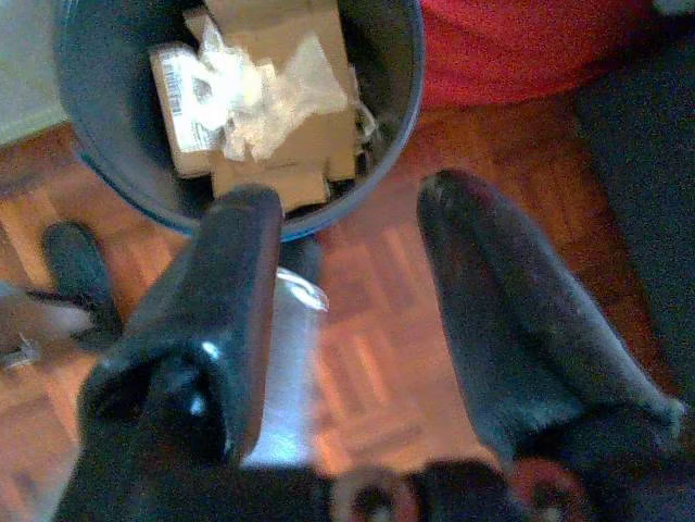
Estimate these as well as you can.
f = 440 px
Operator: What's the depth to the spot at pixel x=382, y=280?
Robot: 65.5cm
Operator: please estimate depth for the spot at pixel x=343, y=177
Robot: 44.2cm
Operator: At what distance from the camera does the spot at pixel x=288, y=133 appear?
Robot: 47.4cm
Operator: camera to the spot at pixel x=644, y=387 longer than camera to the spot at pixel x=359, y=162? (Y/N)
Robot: N
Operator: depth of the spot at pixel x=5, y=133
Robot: 56.0cm
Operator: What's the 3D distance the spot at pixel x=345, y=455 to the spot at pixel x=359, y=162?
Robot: 45.0cm
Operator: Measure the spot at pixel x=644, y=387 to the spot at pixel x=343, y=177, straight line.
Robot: 39.5cm
